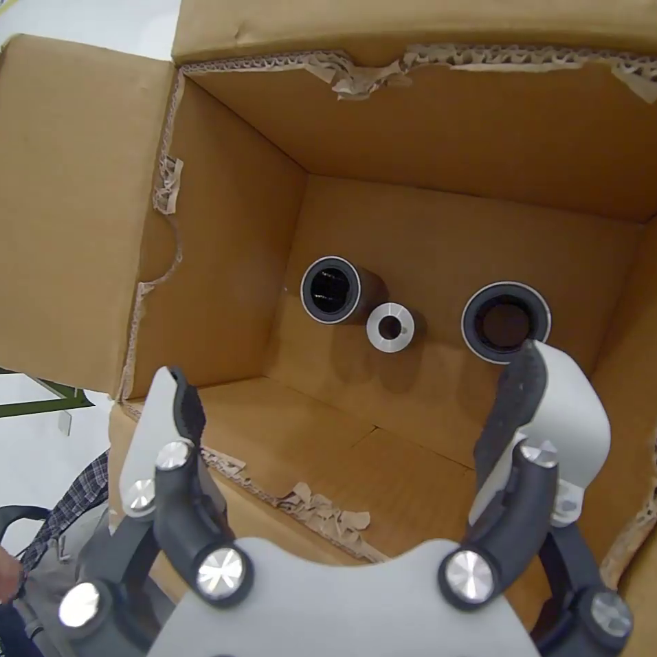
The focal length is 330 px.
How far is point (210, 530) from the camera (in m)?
0.068
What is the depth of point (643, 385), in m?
0.144
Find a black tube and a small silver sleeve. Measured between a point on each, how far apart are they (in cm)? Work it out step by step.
Black tube: pixel (331, 289), depth ~ 26.7 cm
Small silver sleeve: pixel (392, 327), depth ~ 26.1 cm
Gap across the image ~ 5.7 cm
Depth gap = 26.7 - 26.1 = 0.6 cm
Straight-line distance = sqrt(gap across the image**2 + depth gap**2) = sqrt(5.7**2 + 0.6**2) = 5.7 cm
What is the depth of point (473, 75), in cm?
13.0
